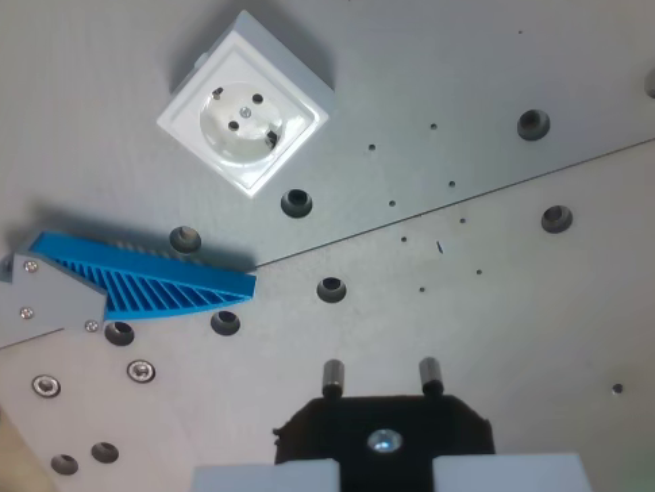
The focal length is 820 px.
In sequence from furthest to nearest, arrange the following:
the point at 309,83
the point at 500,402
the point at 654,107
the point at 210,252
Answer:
the point at 500,402 → the point at 210,252 → the point at 654,107 → the point at 309,83

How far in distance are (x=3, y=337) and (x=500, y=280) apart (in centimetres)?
30.1

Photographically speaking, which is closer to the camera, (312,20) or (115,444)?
(312,20)

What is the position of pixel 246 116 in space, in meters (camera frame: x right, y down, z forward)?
(-0.040, -0.063, 0.418)

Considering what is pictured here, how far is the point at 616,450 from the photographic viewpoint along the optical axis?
555 millimetres

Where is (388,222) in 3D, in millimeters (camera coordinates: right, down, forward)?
(34, -13, 479)

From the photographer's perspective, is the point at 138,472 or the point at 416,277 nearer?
the point at 416,277

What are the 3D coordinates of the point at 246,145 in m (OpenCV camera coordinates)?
(-0.040, -0.050, 0.419)

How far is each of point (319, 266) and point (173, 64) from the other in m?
0.139

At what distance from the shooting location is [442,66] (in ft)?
1.438

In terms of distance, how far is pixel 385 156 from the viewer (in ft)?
1.511

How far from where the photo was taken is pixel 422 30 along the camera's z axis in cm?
43.0

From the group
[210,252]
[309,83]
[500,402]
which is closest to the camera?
[309,83]

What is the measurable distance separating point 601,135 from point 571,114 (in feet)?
0.071

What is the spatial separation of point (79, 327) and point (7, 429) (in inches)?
55.71

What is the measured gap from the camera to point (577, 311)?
0.506m

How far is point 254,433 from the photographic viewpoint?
550 mm

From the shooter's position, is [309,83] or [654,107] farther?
[654,107]

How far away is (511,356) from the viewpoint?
0.521 metres

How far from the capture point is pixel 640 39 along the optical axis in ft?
1.418

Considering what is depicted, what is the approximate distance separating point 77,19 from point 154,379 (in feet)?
0.726

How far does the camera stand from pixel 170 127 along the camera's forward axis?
40.6 cm

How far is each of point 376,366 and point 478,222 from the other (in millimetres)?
115
